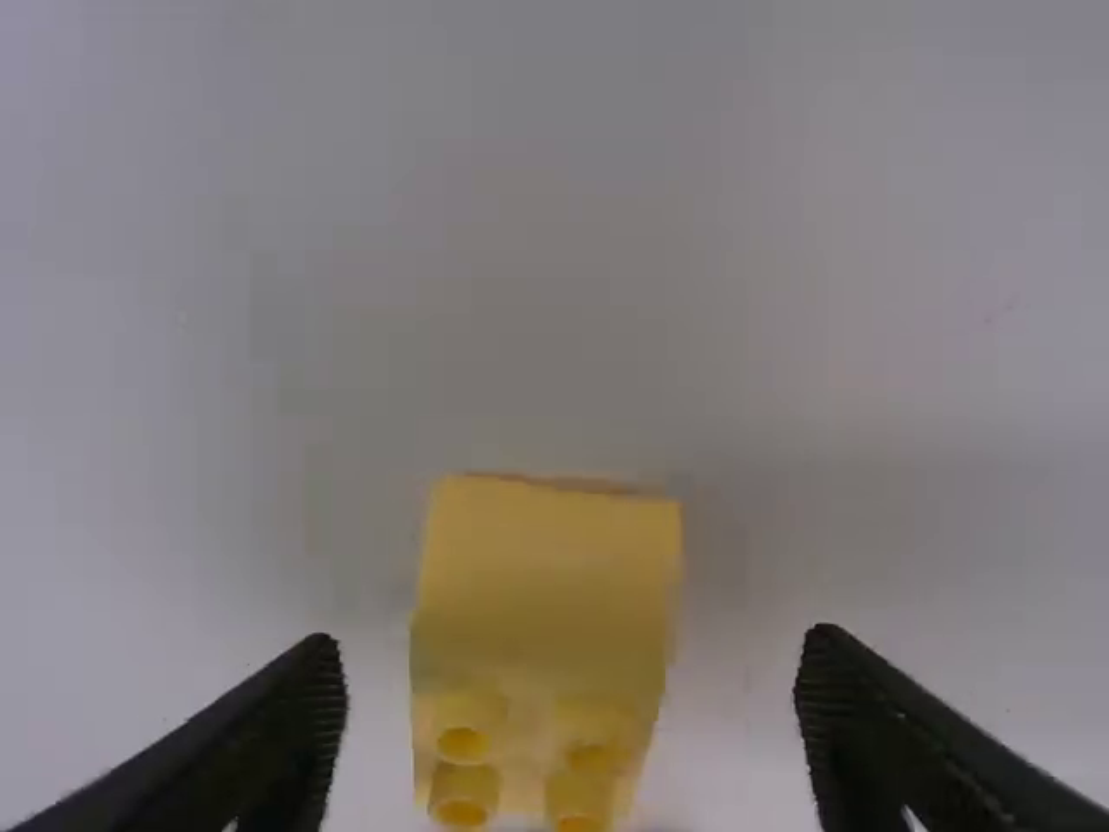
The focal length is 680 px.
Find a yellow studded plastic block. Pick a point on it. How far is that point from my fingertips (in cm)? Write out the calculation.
Where the fingertips would meet: pixel (572, 668), depth ≈ 9.5 cm
Yellow studded plastic block: pixel (544, 598), depth ≈ 8.1 cm
Forward = object depth - fingertip depth = 8.1 - 9.5 = -1.4 cm
Right of the fingertips ≈ -0.3 cm
Down from the fingertips ≈ -1.3 cm
Distance = √(forward² + right² + down²) = √((-1.4)² + (-0.3)² + (-1.3)²) = 1.9 cm
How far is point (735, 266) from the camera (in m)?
0.079
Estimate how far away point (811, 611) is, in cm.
10.9
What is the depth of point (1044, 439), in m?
0.092
